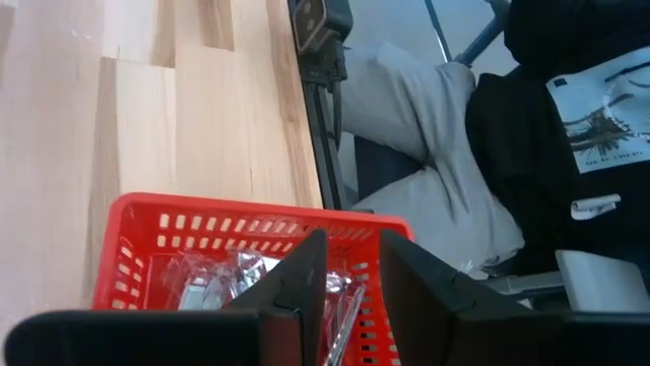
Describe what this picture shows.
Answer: A dark gripper is over a red plastic basket holding clear plastic-wrapped items, beside a light wooden tabletop, with a person in grey trousers and a black top seated next to it.
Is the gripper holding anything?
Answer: No, the gripper doesn't appear to be holding anything.
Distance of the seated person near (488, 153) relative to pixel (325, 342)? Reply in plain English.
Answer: The actual distance between pixel (325, 342) and the seated person near (488, 153) is close to 21.7 inches.
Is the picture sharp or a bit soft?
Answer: The picture is a bit soft, with fine details slightly blurred.
